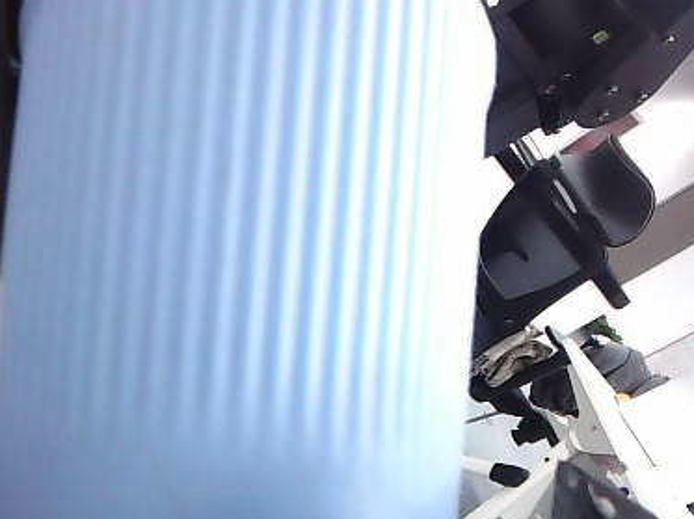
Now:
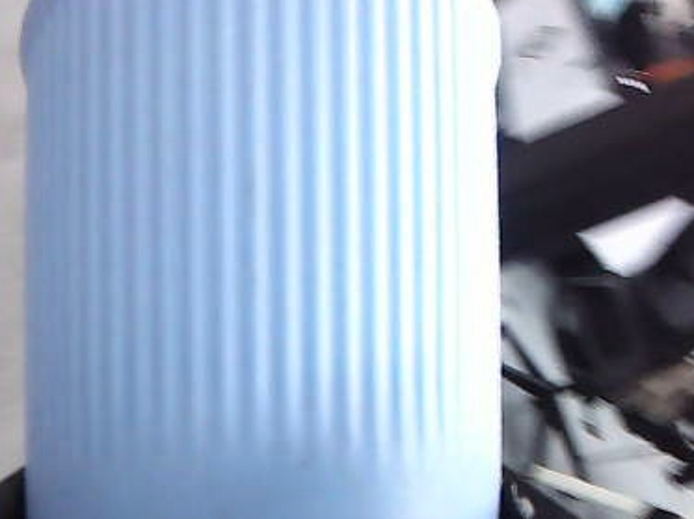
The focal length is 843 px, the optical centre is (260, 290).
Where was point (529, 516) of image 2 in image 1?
on the gripper
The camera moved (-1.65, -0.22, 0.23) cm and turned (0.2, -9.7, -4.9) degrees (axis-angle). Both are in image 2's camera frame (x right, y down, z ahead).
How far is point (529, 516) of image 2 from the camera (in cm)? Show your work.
Same point in image 1: it moves with the camera, so can't triangulate
Depth ≈ 10.8 cm
